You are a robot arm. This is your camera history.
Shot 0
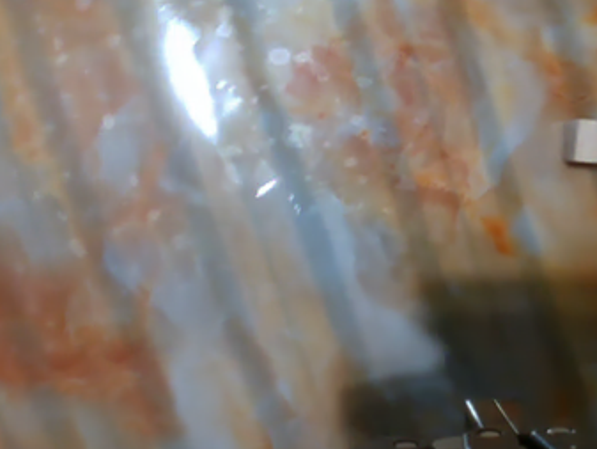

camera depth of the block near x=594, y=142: 34 centimeters.
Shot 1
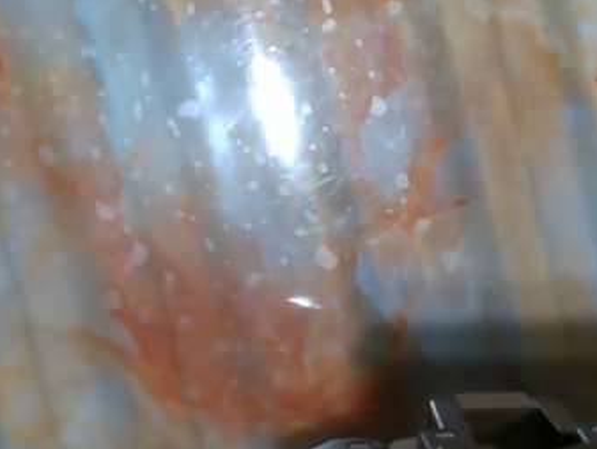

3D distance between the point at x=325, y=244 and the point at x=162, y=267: 6 centimeters.
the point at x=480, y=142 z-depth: 28 centimeters.
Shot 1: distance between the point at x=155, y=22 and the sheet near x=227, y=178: 6 centimeters.
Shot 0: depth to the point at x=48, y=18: 36 centimeters.
